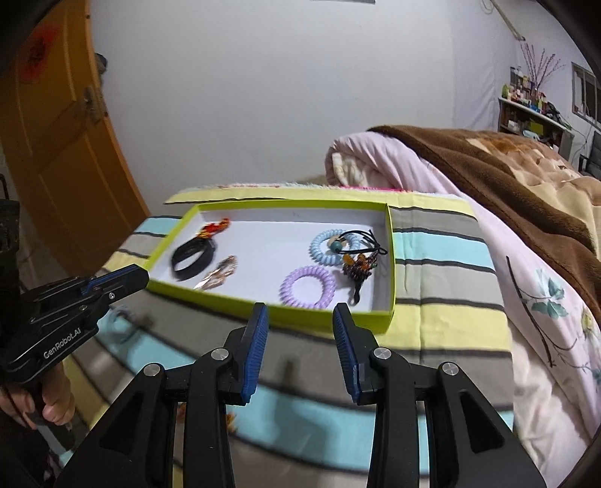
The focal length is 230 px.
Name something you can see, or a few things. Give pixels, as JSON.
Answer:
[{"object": "dark beaded bracelet", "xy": [359, 268]}, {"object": "purple coil tie", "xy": [308, 287]}, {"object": "blue coil tie", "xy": [329, 248]}]

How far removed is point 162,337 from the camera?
0.202 metres

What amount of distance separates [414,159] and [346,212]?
286 mm

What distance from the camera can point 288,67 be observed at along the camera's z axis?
0.886m

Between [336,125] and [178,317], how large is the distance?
126.4cm

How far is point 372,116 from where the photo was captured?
1.141 m

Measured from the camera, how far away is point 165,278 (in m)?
0.264

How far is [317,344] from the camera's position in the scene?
0.181 metres

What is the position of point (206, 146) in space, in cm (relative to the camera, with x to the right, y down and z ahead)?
(-49.5, -56.7, 108.4)

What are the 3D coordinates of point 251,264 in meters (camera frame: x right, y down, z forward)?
(-0.054, 0.014, 0.262)

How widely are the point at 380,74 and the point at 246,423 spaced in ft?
4.914

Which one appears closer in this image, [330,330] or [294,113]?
[330,330]

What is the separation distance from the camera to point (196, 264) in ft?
0.843

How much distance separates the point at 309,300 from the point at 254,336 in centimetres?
12.5

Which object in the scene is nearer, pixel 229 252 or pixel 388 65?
pixel 229 252

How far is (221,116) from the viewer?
995 mm

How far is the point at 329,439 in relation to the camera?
0.123 meters

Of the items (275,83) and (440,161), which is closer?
(440,161)
